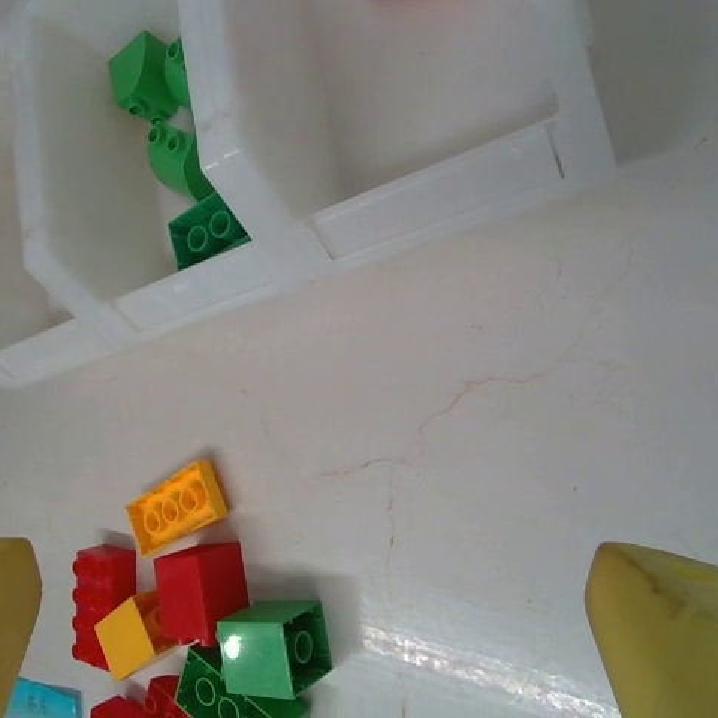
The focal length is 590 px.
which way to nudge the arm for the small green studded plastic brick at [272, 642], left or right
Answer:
The side of the gripper that the small green studded plastic brick at [272, 642] is on is the left.
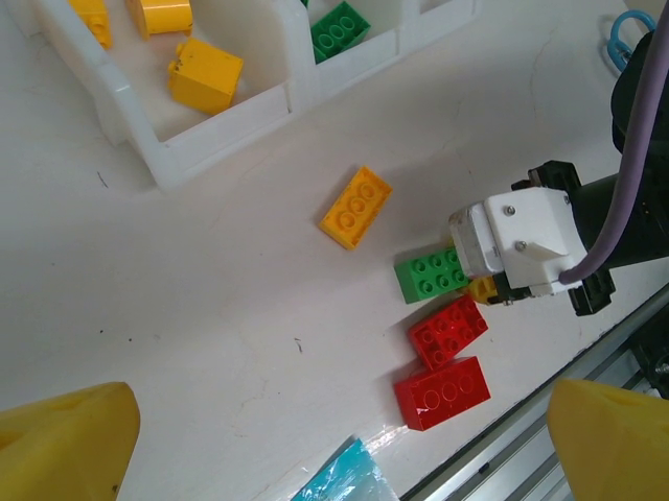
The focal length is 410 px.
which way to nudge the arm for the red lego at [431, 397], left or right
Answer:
The side of the gripper that the red lego at [431, 397] is on is the right.
